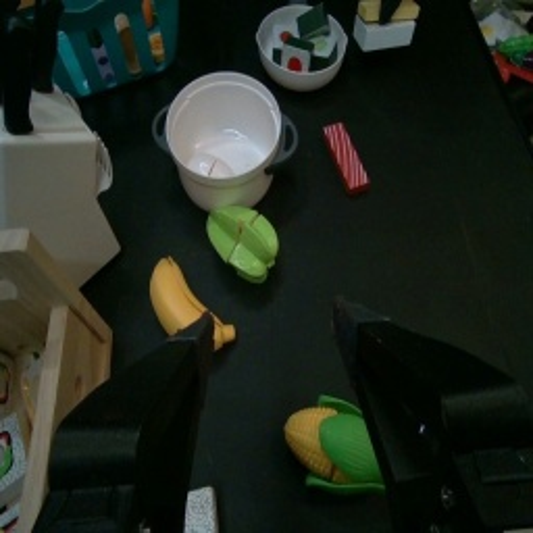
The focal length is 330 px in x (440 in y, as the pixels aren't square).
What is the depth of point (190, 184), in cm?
33.2
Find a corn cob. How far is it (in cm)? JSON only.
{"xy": [340, 444], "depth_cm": 23.8}
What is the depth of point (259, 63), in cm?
46.9
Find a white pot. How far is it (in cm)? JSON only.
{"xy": [223, 132], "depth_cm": 40.0}
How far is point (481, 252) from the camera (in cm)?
35.6
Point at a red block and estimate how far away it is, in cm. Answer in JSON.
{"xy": [344, 157], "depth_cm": 39.2}
